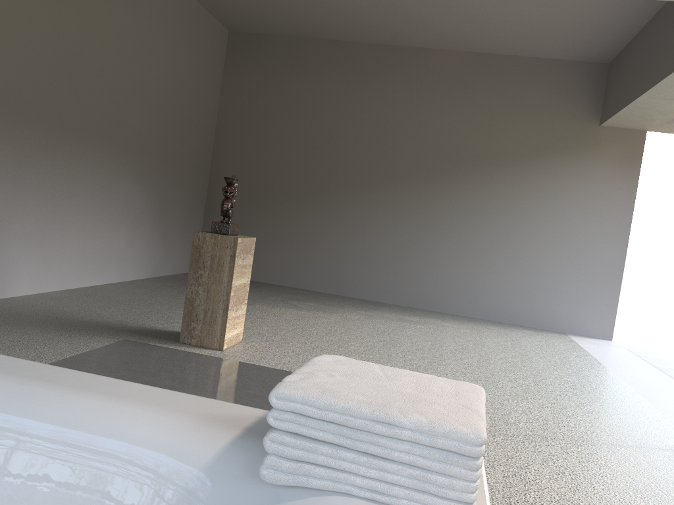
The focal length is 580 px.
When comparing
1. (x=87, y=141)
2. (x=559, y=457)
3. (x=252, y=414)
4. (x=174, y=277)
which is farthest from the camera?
(x=174, y=277)

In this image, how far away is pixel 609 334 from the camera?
6.42 metres

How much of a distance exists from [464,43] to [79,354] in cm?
514

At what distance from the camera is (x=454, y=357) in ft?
14.2

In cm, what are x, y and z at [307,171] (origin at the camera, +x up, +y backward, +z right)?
(91, -702, -35)

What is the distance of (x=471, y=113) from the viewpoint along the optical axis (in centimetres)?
665

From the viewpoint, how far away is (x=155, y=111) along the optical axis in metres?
5.77

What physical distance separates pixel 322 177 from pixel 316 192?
7.6 inches

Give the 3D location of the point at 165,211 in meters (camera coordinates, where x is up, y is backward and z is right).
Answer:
(0.38, -6.29, -1.85)

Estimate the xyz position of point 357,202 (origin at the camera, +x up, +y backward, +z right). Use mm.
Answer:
(520, -6917, 238)

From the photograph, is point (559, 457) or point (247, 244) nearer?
point (559, 457)

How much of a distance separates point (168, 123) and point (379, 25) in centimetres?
246

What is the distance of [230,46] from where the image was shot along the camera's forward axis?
7.18 meters

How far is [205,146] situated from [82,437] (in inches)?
249

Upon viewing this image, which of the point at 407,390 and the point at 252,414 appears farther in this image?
the point at 252,414

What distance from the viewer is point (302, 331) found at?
4507 mm

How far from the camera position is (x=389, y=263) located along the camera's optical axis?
270 inches

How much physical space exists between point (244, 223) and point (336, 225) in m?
1.15

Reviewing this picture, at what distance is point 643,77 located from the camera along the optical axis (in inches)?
198

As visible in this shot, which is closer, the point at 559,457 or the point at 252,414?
the point at 252,414

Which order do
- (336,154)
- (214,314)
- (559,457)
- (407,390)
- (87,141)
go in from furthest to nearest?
(336,154) → (87,141) → (214,314) → (559,457) → (407,390)

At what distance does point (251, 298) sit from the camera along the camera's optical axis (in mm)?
5740

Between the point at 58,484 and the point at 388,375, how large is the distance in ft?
1.93
